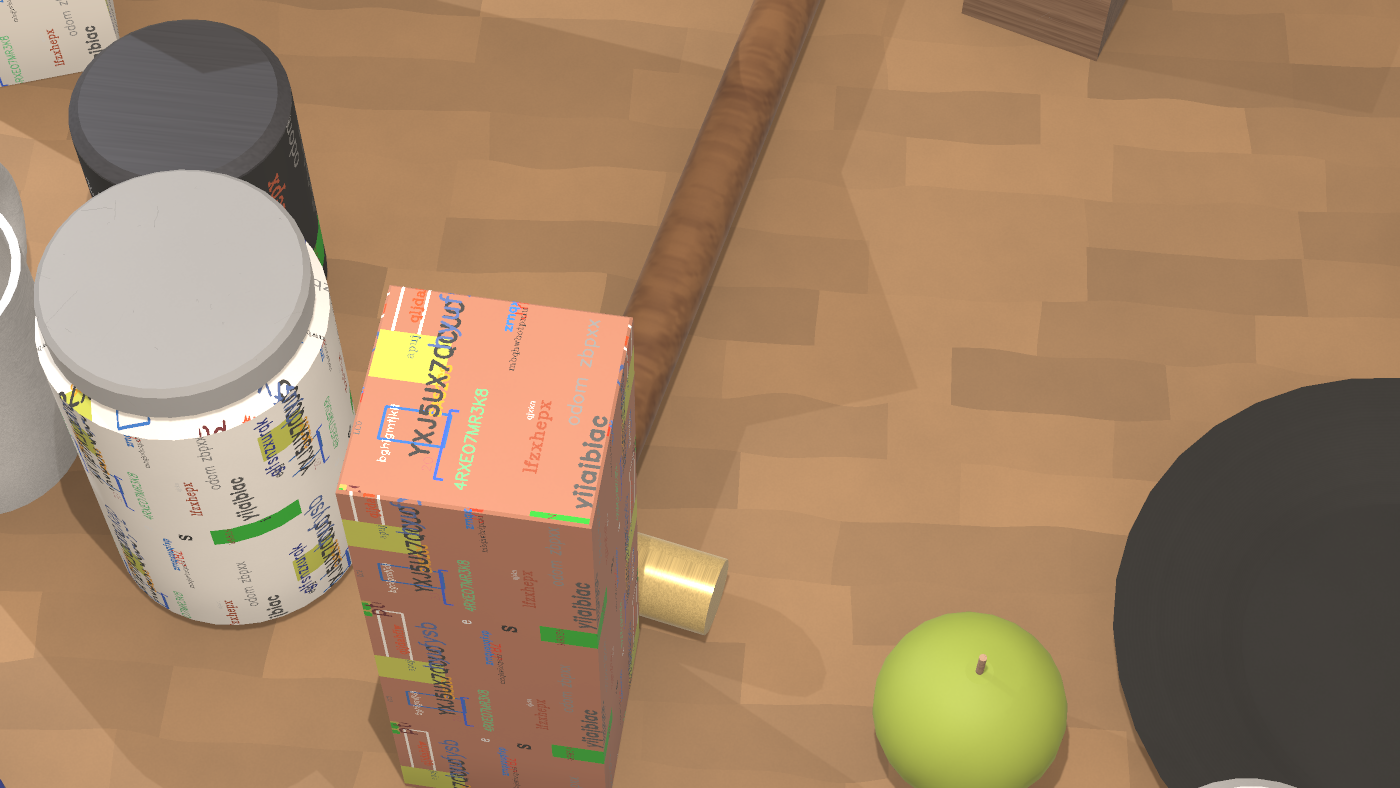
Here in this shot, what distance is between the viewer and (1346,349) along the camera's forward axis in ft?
2.933

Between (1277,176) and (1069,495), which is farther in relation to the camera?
(1277,176)

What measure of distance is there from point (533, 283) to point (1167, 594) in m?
0.258

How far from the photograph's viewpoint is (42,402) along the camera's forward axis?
82.3cm

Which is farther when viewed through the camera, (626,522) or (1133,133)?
(1133,133)

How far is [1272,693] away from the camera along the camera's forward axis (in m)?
0.818

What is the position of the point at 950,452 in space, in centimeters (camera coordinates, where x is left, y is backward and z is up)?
(-9.0, -86.9, -2.1)

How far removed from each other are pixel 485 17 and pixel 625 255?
0.128m

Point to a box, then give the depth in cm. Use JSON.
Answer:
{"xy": [497, 537], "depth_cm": 63.7}

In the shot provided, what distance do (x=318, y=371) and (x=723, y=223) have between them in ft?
0.683

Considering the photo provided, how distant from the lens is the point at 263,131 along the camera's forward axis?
2.631 ft

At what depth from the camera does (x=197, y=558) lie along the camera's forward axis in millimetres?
782

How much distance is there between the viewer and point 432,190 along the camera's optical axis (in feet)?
3.037

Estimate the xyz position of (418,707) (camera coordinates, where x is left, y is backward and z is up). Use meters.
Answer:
(0.086, -0.742, -0.096)

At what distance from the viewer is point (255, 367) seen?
0.709 m

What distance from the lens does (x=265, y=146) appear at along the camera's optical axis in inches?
31.57

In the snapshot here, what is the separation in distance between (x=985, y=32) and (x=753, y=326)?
0.169 metres

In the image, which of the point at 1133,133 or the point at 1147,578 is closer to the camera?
the point at 1147,578
